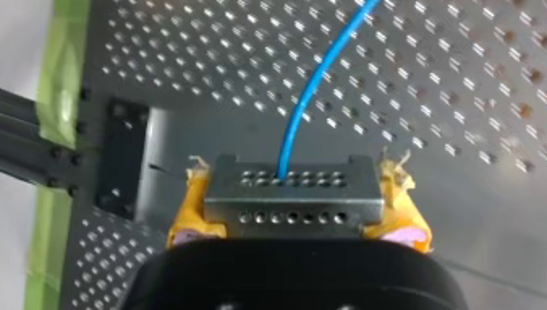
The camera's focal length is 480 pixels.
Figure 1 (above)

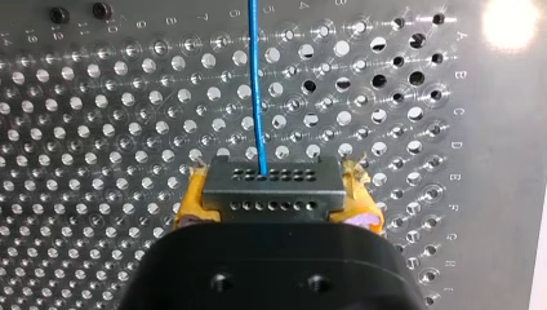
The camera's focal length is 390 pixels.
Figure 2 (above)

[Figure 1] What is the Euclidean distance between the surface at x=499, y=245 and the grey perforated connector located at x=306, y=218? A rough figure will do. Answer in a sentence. I get 0.21 m.
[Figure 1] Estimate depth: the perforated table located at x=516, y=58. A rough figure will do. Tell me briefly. Around 0.27 m.
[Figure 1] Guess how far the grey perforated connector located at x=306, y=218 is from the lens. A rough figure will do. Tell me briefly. Somewhere near 0.12 m.
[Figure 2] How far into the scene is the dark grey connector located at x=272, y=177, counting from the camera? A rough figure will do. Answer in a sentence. The depth is 0.12 m.
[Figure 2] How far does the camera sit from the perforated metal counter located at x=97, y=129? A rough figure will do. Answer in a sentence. It's 0.27 m away.
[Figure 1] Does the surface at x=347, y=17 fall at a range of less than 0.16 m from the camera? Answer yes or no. No
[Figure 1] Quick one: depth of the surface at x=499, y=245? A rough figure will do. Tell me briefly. Around 0.28 m.
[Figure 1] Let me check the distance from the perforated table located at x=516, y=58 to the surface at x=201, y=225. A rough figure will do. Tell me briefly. About 0.23 m, straight-line.
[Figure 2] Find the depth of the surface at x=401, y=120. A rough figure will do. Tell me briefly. Roughly 0.23 m from the viewpoint.
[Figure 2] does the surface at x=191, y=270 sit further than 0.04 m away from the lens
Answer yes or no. Yes
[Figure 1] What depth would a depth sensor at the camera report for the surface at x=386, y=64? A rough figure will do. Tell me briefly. Maybe 0.31 m.
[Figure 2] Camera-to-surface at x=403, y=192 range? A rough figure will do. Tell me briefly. About 0.24 m.
